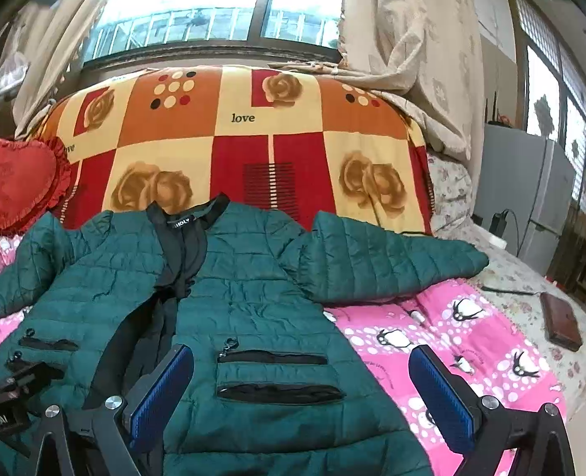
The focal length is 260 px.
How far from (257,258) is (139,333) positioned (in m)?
0.231

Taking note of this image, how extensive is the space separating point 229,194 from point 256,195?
0.193 feet

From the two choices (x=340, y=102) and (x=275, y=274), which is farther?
(x=340, y=102)

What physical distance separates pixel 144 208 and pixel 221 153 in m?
0.206

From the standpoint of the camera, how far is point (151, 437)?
55 mm

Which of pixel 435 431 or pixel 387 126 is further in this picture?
pixel 387 126

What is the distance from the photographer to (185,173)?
520mm

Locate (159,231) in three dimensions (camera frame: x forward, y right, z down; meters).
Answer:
(0.433, -0.248, -0.018)

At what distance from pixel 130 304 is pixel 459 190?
88.2 centimetres

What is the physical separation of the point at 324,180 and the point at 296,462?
1.761 ft

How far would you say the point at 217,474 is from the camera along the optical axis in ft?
0.350

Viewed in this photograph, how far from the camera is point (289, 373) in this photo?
21.3cm

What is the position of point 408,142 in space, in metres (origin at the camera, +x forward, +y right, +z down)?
(0.626, 0.314, -0.272)

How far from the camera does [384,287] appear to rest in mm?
409

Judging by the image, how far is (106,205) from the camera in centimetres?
47.2

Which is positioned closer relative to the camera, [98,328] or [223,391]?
[223,391]

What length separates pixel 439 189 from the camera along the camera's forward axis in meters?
0.668

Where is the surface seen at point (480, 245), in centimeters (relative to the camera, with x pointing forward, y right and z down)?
(60.6, 54.5, 0.1)

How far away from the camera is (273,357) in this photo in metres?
0.229

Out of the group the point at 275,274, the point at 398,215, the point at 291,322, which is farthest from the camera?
the point at 398,215

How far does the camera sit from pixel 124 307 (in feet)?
0.865

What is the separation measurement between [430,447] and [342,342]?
157mm

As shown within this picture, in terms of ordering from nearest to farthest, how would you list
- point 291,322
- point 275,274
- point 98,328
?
point 98,328
point 291,322
point 275,274
